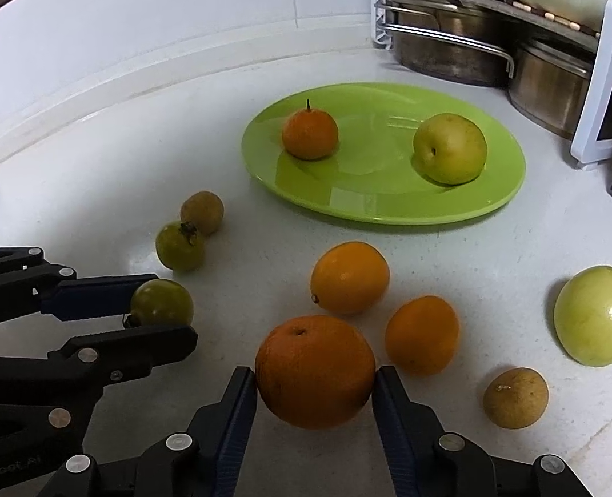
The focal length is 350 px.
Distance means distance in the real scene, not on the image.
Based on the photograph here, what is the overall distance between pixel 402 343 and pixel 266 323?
6.9 cm

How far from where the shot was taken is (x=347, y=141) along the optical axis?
0.908 feet

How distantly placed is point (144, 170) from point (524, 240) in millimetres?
306

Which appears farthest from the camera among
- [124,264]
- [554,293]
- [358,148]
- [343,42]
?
[343,42]

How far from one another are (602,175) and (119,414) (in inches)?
16.64

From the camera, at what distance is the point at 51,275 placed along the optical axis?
4.87 inches

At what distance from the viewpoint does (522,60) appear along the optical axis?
0.298 m

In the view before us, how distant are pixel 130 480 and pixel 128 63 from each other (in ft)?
1.810

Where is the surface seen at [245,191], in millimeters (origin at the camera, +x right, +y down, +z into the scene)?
(-43, -41, 247)

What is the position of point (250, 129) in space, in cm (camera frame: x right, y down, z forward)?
(-4.6, -9.7, 27.5)

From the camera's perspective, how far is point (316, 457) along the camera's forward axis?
12.2 cm

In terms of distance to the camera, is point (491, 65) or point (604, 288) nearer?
point (604, 288)

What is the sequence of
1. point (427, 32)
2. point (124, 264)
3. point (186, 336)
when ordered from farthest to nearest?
point (427, 32)
point (124, 264)
point (186, 336)

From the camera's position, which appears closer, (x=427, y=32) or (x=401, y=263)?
(x=401, y=263)

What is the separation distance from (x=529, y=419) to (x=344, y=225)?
0.486 feet

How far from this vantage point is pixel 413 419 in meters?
0.081

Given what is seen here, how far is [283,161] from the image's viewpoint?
24.6cm

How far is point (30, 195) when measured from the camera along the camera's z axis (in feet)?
0.990

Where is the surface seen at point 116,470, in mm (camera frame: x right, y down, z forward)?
(-47, 52, 63)

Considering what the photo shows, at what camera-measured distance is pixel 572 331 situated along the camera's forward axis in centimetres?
12.7

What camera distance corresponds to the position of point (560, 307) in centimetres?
13.9

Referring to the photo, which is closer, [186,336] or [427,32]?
[186,336]

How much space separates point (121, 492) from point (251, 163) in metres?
0.211
